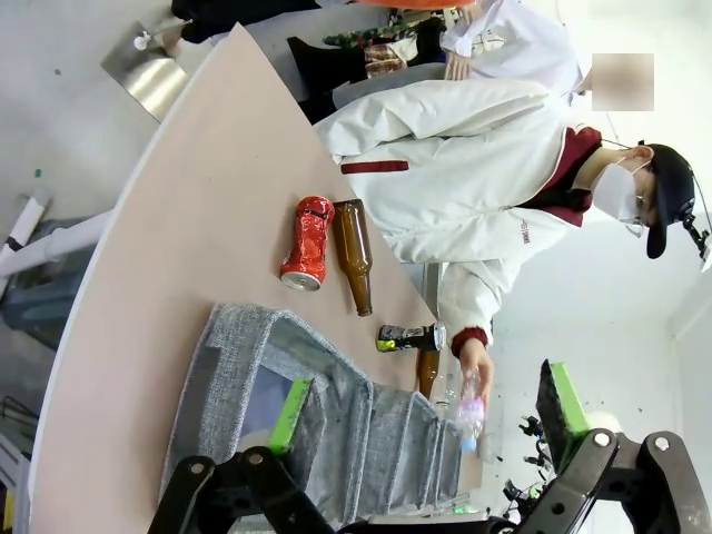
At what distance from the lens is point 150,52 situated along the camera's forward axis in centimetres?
127.2

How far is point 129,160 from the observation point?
1219 mm

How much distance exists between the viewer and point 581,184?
2.616 ft

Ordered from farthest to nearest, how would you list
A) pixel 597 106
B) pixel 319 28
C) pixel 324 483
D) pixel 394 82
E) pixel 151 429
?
pixel 319 28
pixel 394 82
pixel 597 106
pixel 324 483
pixel 151 429

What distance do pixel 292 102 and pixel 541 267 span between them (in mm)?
2622

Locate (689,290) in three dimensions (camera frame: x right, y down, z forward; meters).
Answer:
(2.750, 0.148, 2.514)

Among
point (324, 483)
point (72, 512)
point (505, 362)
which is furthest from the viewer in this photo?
point (505, 362)

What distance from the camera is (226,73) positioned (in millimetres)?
429

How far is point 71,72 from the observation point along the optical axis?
3.179 feet

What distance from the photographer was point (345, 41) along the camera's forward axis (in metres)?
2.40

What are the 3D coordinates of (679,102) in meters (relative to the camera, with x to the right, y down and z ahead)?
(1.903, -1.002, 1.663)

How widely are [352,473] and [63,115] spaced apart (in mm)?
1284

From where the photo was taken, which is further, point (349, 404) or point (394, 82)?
point (394, 82)

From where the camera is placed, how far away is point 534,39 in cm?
101.3

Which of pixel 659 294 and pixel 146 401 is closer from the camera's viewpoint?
pixel 146 401

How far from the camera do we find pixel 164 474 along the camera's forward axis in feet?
0.99

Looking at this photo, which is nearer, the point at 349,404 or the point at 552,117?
the point at 349,404

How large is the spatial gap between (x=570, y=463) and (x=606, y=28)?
2.57 meters

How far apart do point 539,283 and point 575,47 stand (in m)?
2.19

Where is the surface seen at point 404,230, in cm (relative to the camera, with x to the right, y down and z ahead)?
(11.2, -9.8, 92.7)

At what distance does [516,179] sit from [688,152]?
2048mm

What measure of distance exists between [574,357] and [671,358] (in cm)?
98.1

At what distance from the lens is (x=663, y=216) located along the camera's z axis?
662 millimetres
